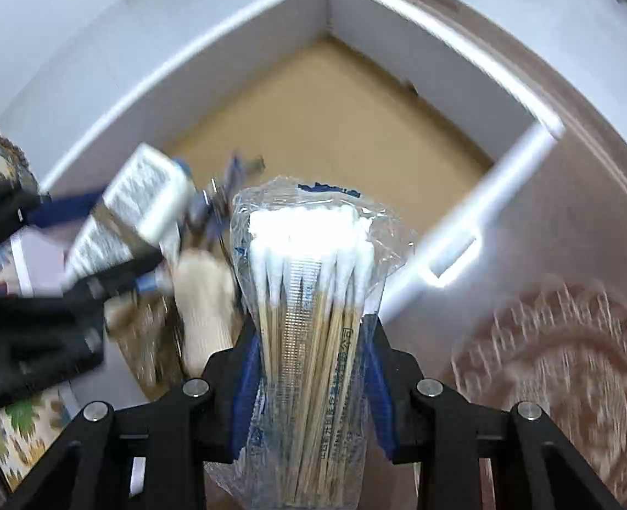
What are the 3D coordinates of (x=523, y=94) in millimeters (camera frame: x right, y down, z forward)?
(173, -129, 216)

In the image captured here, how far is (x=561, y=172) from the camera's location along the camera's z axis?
0.247 m

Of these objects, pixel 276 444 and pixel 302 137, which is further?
pixel 302 137

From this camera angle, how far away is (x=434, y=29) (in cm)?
23.8

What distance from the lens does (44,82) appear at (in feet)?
3.726

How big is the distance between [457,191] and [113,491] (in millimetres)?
340

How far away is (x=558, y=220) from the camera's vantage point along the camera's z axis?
23.8cm

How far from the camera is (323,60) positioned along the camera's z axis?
1.205 ft

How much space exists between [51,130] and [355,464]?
1590 mm

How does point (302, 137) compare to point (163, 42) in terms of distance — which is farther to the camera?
point (163, 42)

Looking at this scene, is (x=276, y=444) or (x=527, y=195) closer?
(x=276, y=444)

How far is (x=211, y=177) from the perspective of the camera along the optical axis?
1.145ft

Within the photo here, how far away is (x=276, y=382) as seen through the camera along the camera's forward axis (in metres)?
0.103

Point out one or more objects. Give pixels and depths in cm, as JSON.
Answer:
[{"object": "patterned desk", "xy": [578, 354], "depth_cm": 21.1}]

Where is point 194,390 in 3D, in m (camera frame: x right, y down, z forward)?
(-0.030, 0.034, 0.077)

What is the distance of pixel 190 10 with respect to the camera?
111.8 centimetres

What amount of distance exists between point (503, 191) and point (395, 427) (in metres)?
0.198

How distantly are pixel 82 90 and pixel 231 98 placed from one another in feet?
4.097
